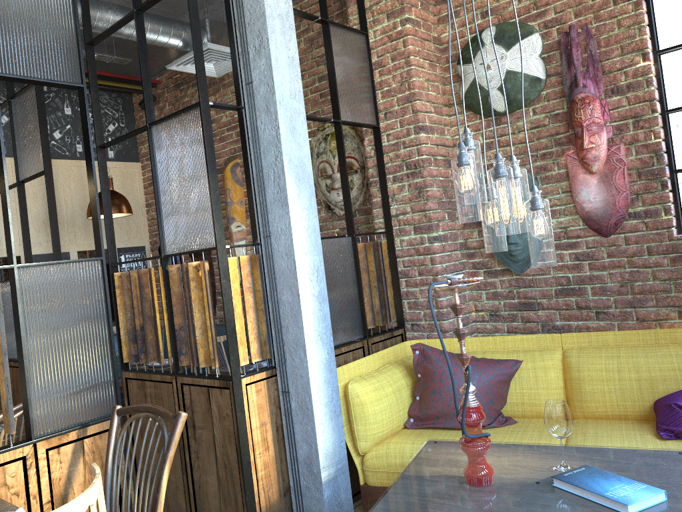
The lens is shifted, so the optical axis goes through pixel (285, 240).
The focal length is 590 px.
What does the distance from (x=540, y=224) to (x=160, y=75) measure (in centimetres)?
475

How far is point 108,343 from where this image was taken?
2.22m

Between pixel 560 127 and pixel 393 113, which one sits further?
pixel 393 113

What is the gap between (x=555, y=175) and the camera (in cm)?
331

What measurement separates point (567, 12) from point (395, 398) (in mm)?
2290

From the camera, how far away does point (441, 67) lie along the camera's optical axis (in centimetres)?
374

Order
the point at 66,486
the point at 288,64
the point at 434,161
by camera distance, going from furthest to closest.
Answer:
the point at 434,161
the point at 288,64
the point at 66,486

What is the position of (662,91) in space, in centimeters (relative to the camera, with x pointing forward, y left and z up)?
(301, -193, 76)

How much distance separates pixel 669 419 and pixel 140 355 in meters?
2.49

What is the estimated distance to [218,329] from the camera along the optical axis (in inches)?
203

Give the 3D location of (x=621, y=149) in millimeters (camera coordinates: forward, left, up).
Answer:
(3044, -1741, 476)

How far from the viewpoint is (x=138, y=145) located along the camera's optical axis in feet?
20.3

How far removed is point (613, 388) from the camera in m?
2.82

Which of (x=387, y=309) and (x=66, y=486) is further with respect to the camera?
(x=387, y=309)

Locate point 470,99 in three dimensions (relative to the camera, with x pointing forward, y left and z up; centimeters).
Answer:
(354, -111, 85)

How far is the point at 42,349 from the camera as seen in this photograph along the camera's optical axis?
2.04m

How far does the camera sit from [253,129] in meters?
2.81

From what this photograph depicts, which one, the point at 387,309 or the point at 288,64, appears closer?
the point at 288,64

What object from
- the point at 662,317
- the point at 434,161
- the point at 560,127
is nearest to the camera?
the point at 662,317

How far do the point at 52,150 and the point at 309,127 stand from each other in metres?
2.57

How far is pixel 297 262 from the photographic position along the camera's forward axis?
2676 millimetres

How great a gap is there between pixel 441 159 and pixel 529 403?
4.90 feet

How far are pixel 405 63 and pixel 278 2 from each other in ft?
3.50
